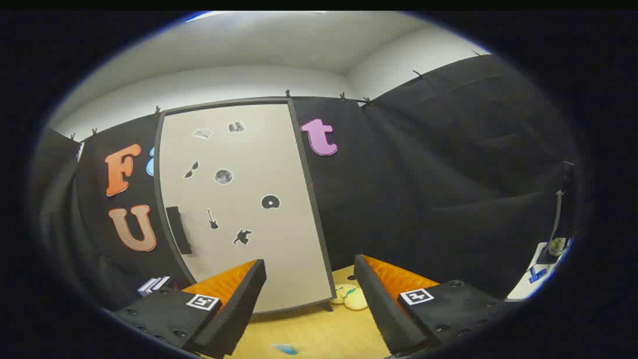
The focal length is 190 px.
<question>I'd like the distance from the camera to the pale yellow soft toy seen at 350,297. [centimeters] Use a full sentence.</question>
<answer>The depth at the pale yellow soft toy seen at 350,297 is 53.6cm.</answer>
<question>Is the tall cabinet seen at 241,206 less than 70cm out from the lens? (Y/N)</question>
<answer>Y</answer>
<question>Judging from the image, how far is the wooden table seen at 314,334 from the tall cabinet seen at 241,206 (centimeters)? Use a full sentence.</question>
<answer>The Euclidean distance from the wooden table seen at 314,334 to the tall cabinet seen at 241,206 measures 47.9cm.</answer>
<question>Camera distance of the point at 195,201 (centimeters)? Use a full sentence.</question>
<answer>Along the camera's viewing axis, the point at 195,201 is 37.5cm out.</answer>
<question>How far does the camera sit from the dark handle seen at 179,229 (centimeters)? Use a full sentence.</question>
<answer>The z-distance from the camera to the dark handle seen at 179,229 is 33.0cm.</answer>
<question>How far are the point at 195,201 and the point at 323,208 from each other (centimeters)? Use a full sentence.</question>
<answer>The distance of the point at 195,201 from the point at 323,208 is about 89.0cm.</answer>
